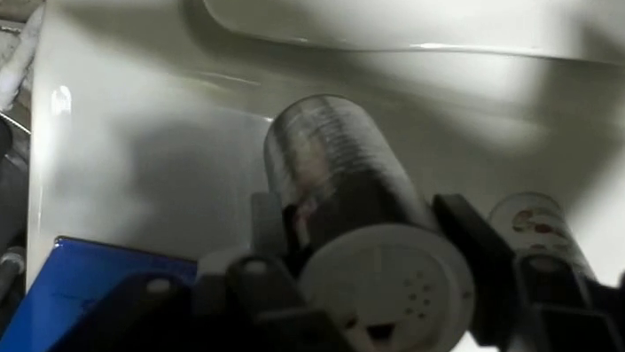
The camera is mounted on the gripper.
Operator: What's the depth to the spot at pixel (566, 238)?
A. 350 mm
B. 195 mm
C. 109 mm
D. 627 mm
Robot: A
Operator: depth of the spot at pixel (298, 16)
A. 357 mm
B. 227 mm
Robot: A
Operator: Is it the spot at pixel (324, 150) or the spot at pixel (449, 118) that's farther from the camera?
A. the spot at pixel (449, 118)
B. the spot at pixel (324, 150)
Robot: A
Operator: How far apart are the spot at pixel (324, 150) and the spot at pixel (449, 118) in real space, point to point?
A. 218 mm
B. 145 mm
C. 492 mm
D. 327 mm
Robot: A
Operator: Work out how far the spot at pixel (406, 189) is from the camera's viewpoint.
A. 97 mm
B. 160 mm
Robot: B
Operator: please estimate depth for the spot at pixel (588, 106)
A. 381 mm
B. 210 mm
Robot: A
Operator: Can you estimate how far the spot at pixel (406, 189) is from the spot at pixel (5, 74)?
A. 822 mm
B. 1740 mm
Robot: A
